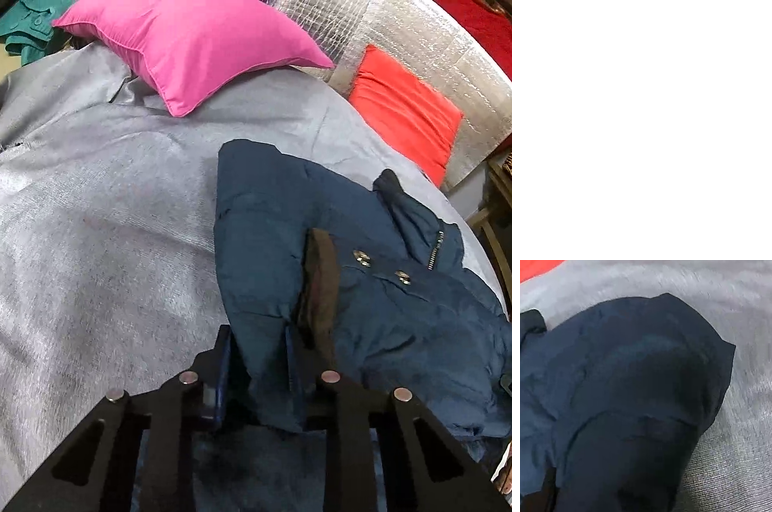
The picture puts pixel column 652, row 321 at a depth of 0.159 m.
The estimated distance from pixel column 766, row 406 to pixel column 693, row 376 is 0.059 m.
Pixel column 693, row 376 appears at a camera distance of 0.131 m.
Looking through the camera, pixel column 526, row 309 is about 0.403 m away.
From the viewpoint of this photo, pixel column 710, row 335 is 0.159 m away.
